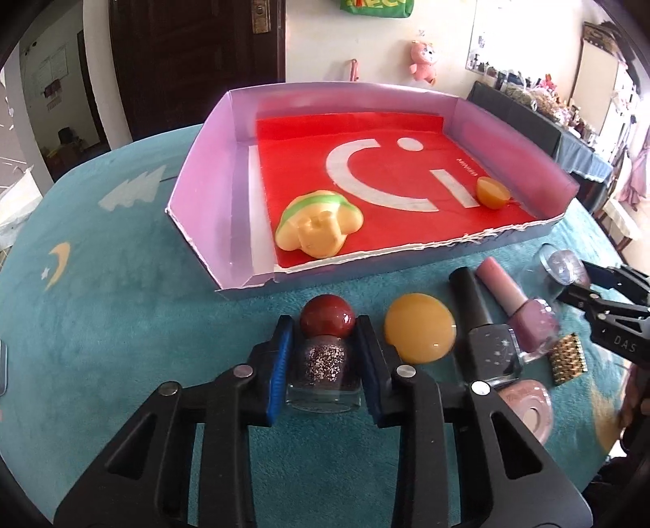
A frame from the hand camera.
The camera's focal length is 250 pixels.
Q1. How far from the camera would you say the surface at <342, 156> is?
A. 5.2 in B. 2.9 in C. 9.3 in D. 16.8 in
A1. C

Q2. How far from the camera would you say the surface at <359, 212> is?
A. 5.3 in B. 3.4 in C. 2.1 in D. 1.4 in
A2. A

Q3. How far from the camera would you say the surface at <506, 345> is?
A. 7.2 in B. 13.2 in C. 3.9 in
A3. C

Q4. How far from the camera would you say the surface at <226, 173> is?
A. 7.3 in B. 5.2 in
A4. A

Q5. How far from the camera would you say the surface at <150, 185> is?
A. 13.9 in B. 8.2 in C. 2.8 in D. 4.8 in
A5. B

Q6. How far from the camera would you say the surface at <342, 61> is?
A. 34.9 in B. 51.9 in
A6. A

